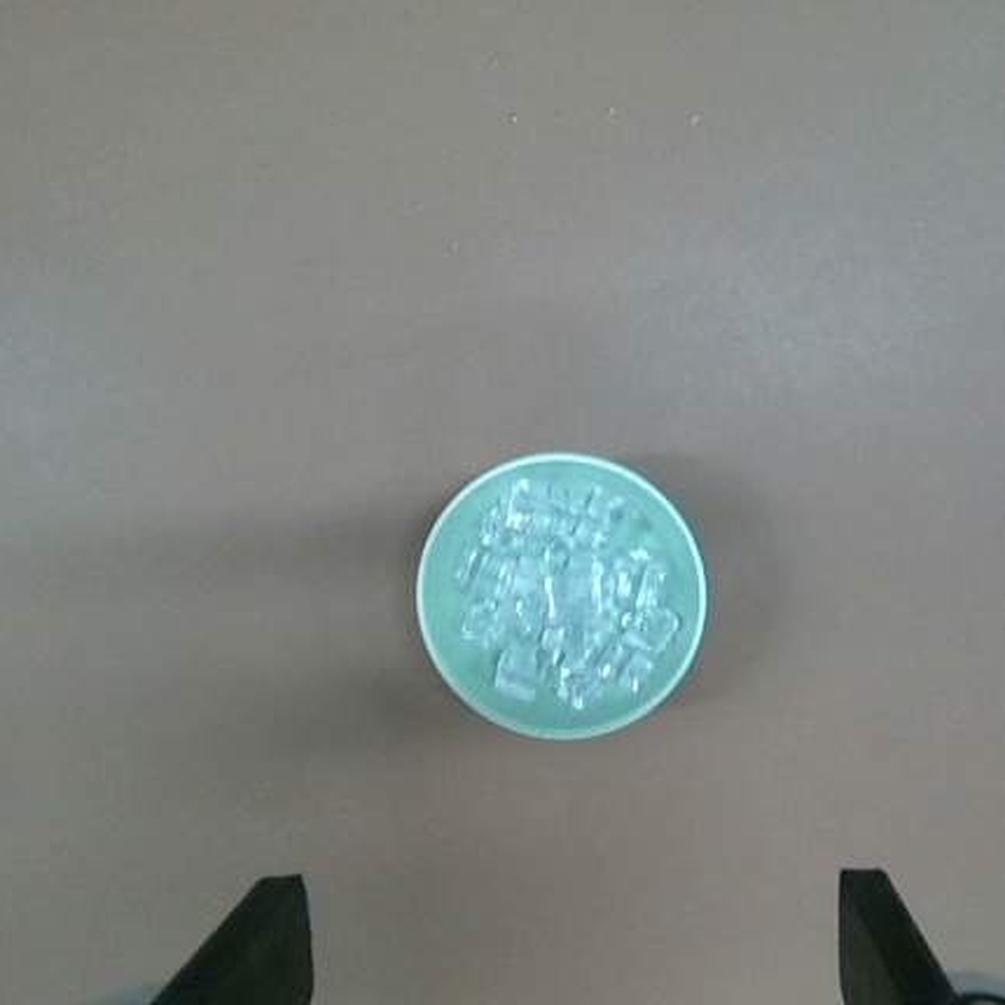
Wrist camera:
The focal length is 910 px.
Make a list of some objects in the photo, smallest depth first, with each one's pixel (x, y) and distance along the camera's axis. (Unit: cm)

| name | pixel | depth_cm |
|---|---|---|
| mint green bowl | [463, 667] | 44.0 |
| clear ice cube | [636, 671] | 44.1 |
| clear ice cube | [527, 498] | 44.1 |
| clear ice cube | [653, 629] | 44.3 |
| clear ice cube | [564, 498] | 44.3 |
| clear ice cube | [468, 562] | 44.4 |
| clear ice cube | [501, 536] | 44.5 |
| clear ice cube | [615, 657] | 44.6 |
| clear ice cube | [608, 508] | 44.7 |
| clear ice cube | [587, 534] | 44.7 |
| clear ice cube | [653, 583] | 44.7 |
| clear ice cube | [580, 690] | 44.7 |
| clear ice cube | [576, 590] | 44.9 |
| clear ice cube | [524, 604] | 45.0 |
| clear ice cube | [625, 571] | 45.0 |
| clear ice cube | [482, 625] | 45.0 |
| clear ice cube | [517, 671] | 45.1 |

